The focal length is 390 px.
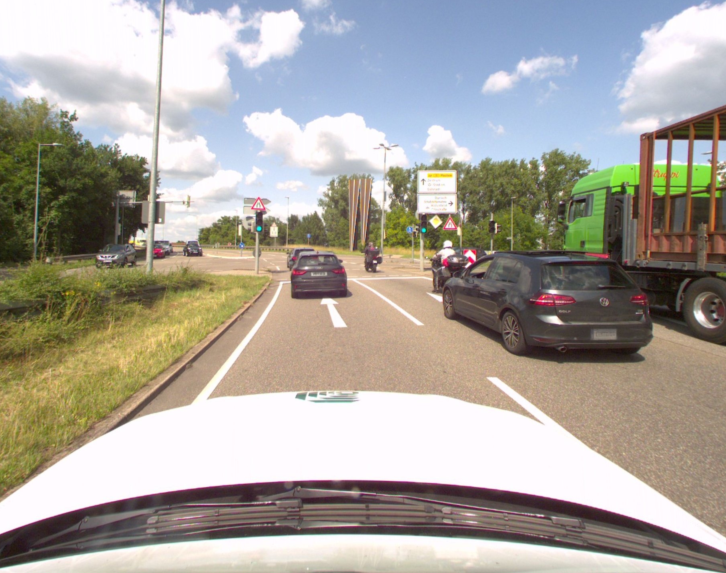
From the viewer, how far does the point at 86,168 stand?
2861 centimetres

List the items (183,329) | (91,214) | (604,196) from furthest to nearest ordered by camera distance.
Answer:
(91,214) > (604,196) > (183,329)

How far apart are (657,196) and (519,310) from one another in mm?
4839

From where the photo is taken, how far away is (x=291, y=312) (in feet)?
30.1

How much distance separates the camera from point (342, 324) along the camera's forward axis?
25.4 ft

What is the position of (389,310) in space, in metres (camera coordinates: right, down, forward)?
(0.56, 0.53, 9.49)

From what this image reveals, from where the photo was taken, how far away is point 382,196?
112 ft

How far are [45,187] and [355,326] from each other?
32.9 meters

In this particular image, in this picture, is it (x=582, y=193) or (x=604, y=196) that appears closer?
(x=604, y=196)

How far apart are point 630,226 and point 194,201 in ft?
118

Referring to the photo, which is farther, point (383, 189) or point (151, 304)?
point (383, 189)

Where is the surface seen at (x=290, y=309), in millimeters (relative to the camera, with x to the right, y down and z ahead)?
(-1866, 556, 9686)

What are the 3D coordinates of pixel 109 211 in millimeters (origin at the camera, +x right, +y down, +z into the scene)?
(-29698, -8515, 41558)

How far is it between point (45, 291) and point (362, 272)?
1768cm

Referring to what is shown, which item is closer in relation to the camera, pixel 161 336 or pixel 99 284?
pixel 161 336

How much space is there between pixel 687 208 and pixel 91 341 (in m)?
11.4

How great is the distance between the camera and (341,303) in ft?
34.3

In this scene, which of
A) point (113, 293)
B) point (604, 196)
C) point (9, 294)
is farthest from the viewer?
point (604, 196)

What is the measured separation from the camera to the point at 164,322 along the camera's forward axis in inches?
266

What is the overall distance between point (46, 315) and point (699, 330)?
10.4 m

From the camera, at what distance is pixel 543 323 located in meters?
5.37

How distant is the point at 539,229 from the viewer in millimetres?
82079

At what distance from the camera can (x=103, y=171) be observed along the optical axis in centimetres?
3241
